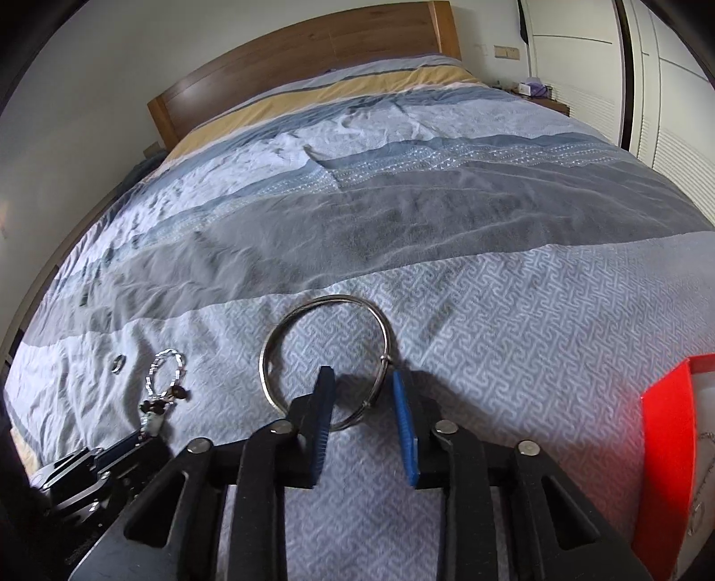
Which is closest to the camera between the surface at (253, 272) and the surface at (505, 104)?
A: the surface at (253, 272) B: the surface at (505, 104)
A
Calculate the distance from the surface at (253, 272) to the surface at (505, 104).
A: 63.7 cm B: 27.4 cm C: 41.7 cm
A
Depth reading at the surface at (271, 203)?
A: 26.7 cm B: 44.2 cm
A
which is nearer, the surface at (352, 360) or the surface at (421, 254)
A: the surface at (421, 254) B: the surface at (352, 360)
B
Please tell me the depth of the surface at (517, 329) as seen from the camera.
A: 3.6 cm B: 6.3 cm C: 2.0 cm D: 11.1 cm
D
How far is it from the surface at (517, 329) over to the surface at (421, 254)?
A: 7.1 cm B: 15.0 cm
A
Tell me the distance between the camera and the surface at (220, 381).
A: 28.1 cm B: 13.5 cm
B
